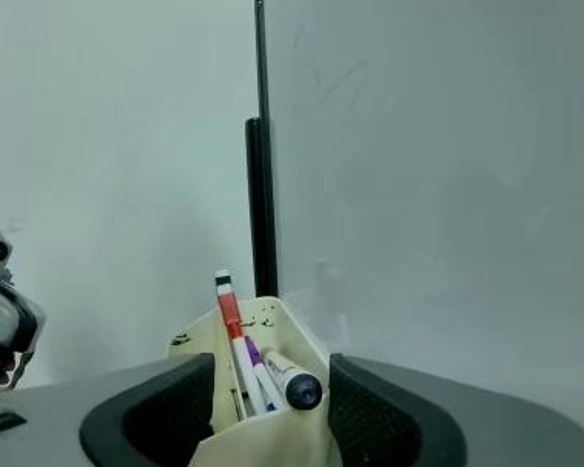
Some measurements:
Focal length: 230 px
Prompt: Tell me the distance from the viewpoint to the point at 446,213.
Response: ~5.2cm

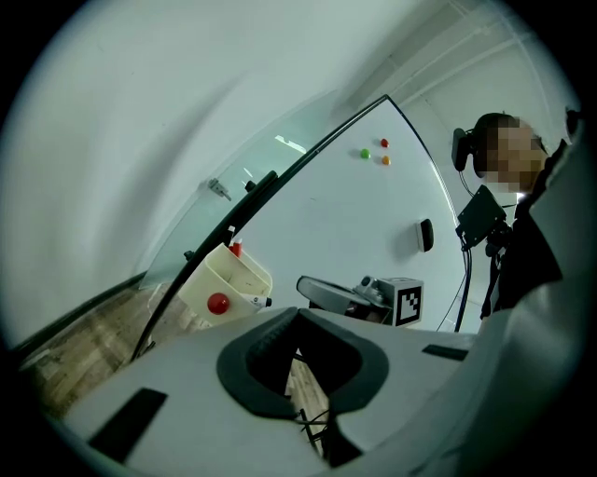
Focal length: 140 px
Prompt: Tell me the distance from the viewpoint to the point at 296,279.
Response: ~31.4cm

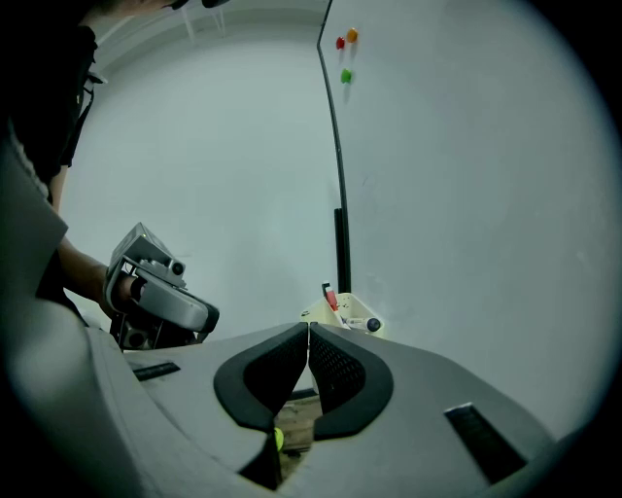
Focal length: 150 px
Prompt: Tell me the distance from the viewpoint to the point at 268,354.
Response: ~6.3cm

